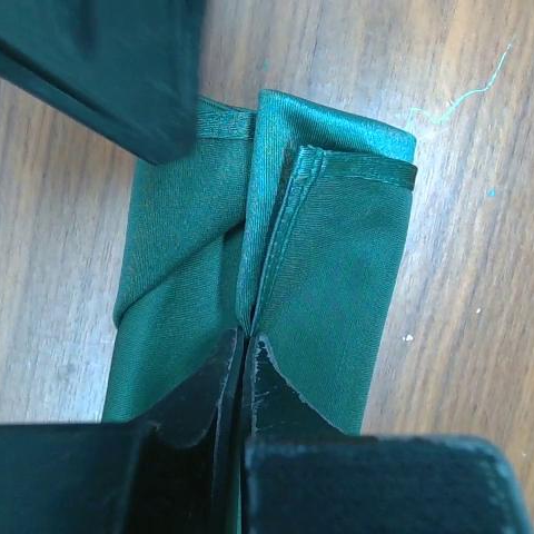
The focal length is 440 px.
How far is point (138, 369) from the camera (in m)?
0.151
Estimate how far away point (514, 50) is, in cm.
16.7
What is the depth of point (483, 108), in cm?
16.8
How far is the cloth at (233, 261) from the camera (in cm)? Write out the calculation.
Real size ≈ 9.7 cm
Opposite edges: (125, 246), (393, 285)
Apparent size = √((393 − 125)² + (285 − 246)²) = 271 px
Distance from the camera = focal length × real size ÷ apparent size = 440 × 9.7 ÷ 271 = 15.7 cm
